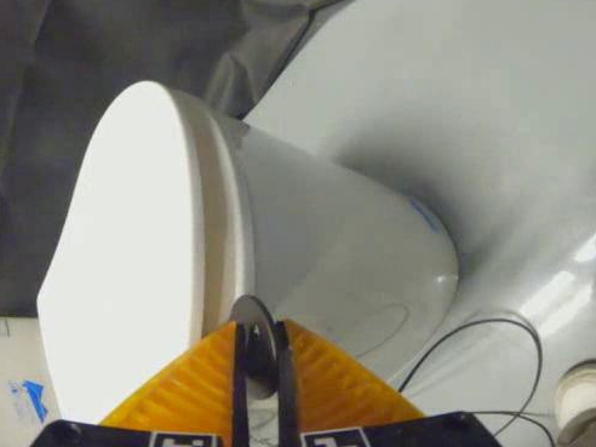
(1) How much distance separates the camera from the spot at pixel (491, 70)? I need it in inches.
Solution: 16.7
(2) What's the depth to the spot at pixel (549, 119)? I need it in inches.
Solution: 14.5
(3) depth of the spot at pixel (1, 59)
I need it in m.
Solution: 0.554
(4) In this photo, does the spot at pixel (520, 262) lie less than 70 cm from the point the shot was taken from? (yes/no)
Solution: yes
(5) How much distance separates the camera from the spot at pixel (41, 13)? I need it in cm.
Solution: 53.8
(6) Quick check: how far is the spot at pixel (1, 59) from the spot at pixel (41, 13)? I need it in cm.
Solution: 14.0
